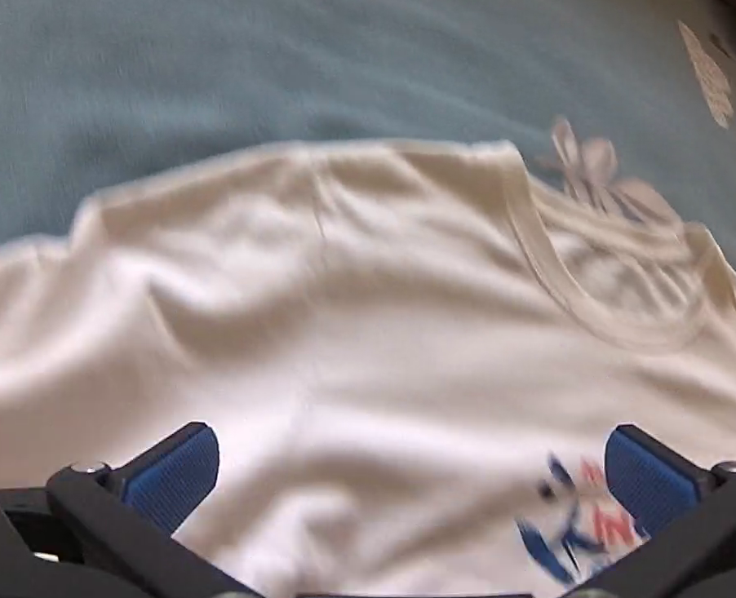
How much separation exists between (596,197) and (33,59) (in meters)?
0.293

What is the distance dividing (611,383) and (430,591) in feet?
0.453

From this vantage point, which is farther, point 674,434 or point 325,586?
point 674,434

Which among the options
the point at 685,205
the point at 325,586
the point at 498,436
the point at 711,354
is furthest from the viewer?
the point at 685,205

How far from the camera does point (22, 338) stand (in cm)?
16.5

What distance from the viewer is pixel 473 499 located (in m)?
0.219

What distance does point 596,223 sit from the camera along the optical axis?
0.315 meters

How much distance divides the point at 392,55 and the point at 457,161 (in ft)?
0.232

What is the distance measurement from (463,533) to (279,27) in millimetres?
231

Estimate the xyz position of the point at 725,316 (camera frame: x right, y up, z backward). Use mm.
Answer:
(231, -12, -346)

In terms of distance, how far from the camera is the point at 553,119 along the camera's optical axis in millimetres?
333

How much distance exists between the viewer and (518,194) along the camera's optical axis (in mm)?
279

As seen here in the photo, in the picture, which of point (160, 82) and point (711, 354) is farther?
point (711, 354)

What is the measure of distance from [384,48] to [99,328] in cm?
19.8

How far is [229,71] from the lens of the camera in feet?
0.785

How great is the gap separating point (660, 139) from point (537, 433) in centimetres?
26.2

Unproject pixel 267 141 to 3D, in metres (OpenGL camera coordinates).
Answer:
(-0.041, 0.062, -0.236)

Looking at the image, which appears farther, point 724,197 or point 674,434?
point 724,197

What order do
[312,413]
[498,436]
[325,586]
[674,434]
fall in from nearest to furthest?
1. [325,586]
2. [312,413]
3. [498,436]
4. [674,434]

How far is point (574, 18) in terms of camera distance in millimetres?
400

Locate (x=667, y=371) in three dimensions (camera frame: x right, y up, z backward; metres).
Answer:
(0.160, -0.040, -0.298)

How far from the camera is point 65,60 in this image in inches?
8.02

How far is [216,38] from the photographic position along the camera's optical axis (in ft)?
0.791
